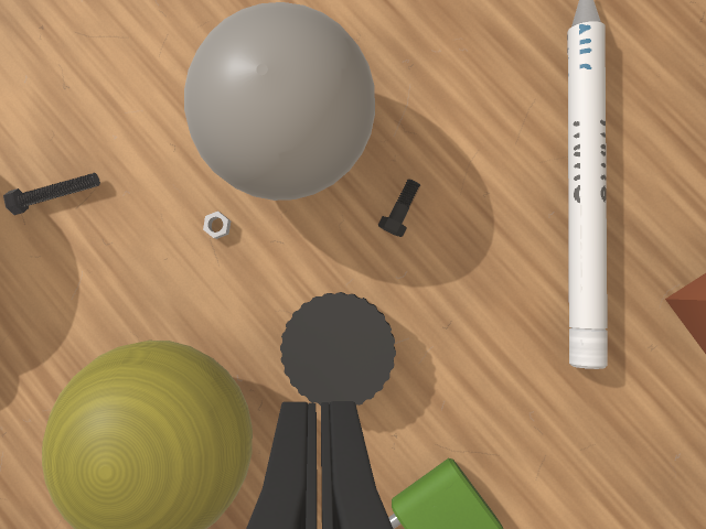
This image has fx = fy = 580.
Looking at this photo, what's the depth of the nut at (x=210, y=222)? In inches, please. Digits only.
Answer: 9.2
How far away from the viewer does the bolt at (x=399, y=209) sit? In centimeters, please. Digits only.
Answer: 22.5
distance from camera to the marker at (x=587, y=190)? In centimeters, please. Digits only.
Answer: 21.8
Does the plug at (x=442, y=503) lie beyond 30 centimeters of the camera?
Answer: No
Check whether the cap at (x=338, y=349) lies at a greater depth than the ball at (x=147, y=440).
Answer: Yes
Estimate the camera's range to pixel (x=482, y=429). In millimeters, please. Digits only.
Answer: 228
